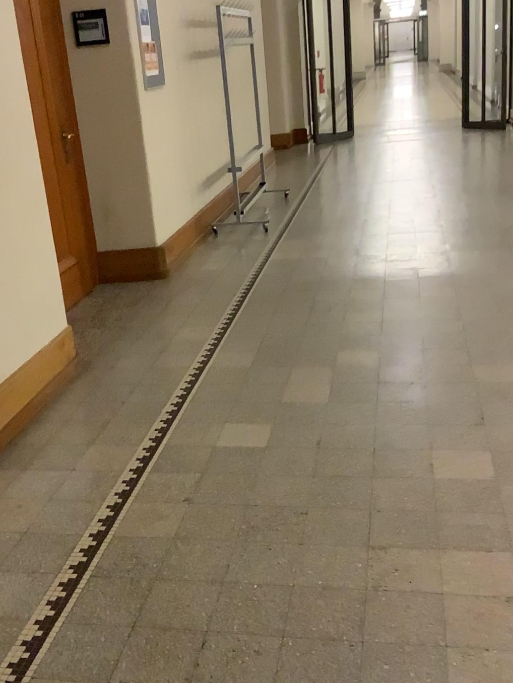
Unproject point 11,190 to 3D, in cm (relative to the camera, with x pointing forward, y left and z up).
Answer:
(335, 104, 64)

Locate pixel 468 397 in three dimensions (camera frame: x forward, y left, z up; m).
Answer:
(3.29, -0.85, -0.23)

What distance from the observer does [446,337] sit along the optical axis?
3.92m

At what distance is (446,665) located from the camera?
1.93 meters

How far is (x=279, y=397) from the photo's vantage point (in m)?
3.44

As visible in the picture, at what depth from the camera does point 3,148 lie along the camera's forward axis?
3.29 m

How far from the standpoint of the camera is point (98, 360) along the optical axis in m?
4.02

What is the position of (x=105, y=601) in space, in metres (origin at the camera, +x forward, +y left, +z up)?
(2.25, 0.42, -0.72)

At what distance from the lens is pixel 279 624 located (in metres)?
2.12

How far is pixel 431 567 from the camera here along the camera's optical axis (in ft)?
7.47

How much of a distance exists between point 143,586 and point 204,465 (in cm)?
70

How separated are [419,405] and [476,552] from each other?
1.00 metres

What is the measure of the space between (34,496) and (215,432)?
0.75m

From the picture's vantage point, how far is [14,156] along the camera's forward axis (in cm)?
340

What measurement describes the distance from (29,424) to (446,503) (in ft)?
5.74

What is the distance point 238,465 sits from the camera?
2.92m
